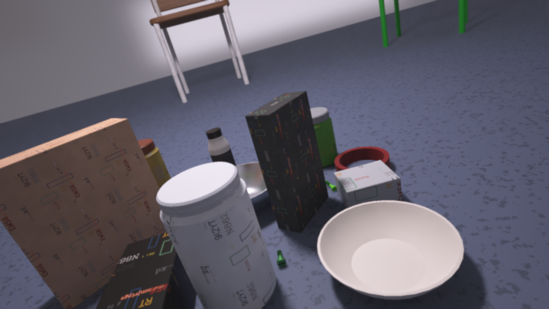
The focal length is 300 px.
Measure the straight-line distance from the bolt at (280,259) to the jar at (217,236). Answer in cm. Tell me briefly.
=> About 12.3 centimeters, straight-line.
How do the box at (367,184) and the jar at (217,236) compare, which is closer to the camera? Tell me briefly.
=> The jar sits closer.
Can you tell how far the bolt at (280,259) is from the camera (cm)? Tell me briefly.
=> Its depth is about 36.0 centimeters.
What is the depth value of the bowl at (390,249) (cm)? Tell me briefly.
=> About 34.2 centimeters.
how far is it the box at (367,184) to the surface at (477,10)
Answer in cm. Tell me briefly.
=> Roughly 262.9 centimeters in a straight line.
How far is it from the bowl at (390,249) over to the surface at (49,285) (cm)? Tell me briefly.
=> Somewhere around 41.4 centimeters.
